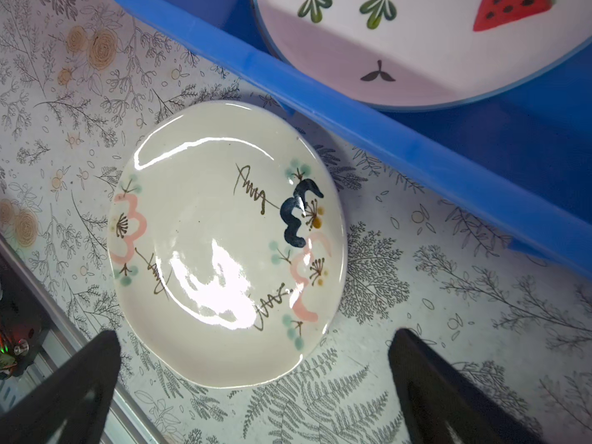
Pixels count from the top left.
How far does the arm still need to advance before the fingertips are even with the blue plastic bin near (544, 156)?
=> 8.7 cm
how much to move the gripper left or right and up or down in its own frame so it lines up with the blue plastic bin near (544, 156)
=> right by 16.7 cm, up by 3.0 cm
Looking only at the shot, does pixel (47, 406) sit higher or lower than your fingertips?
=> lower
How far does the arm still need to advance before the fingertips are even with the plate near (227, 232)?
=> 12.5 cm
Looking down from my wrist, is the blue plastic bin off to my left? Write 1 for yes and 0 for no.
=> 0
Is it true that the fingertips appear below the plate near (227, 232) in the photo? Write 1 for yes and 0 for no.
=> 1
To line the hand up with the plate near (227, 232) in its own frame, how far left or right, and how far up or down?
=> left by 2.0 cm, down by 4.5 cm
